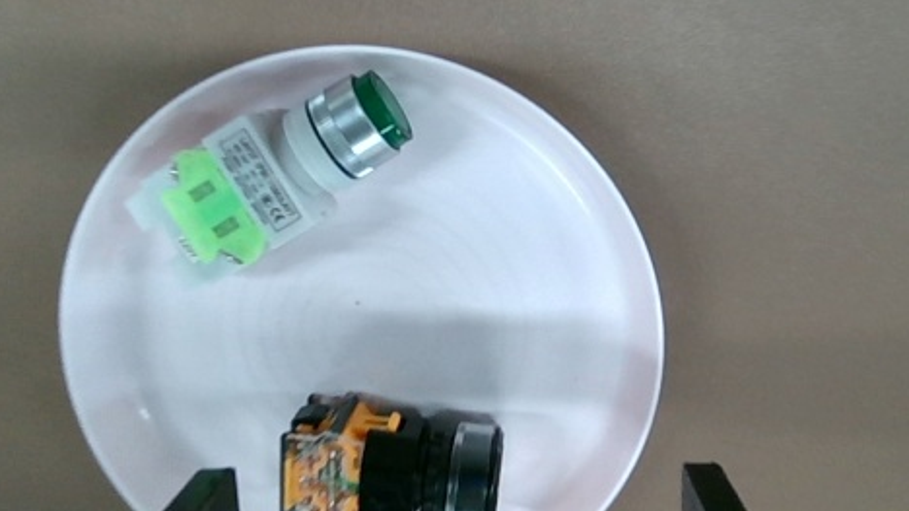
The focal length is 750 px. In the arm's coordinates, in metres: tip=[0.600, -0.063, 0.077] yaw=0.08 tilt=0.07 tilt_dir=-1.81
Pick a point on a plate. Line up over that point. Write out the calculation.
Plate: at (476, 278)
Spot straight below the gripper: (479, 338)
Gap right in the image: about 0.000 m
Gap up in the image: about 0.020 m
Image right, in the arm's axes = (cos(yaw), sin(yaw)) = (cos(0.08), sin(0.08)) = (0.997, 0.080)
Image up, in the arm's axes = (-sin(yaw), cos(yaw)) = (-0.080, 0.997)
Move = gap right * image right + gap up * image up = 0.000 * (0.997, 0.080) + 0.020 * (-0.080, 0.997) = (-0.002, 0.020) m
New position = tip + move = (0.600, -0.063) + (-0.002, 0.020) = (0.598, -0.043) m
Distance to move = sqrt((-0.002)^2 + 0.020^2) = 0.02010 m
Lined up before moving (within 0.02 m)? 0.02010 >= 0.02, so no
